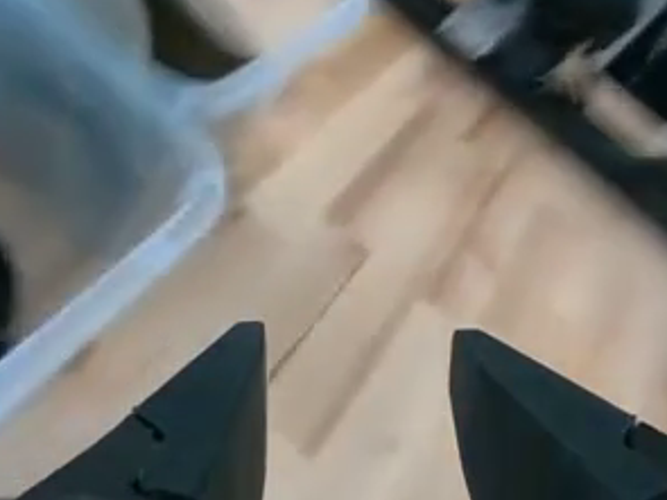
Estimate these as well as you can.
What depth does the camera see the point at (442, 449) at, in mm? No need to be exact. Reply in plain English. It's roughly 444 millimetres from the lens.
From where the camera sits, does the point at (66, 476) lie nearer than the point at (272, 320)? yes
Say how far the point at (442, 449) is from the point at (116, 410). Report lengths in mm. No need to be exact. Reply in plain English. ~195 millimetres
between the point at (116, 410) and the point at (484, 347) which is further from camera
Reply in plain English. The point at (116, 410) is farther.
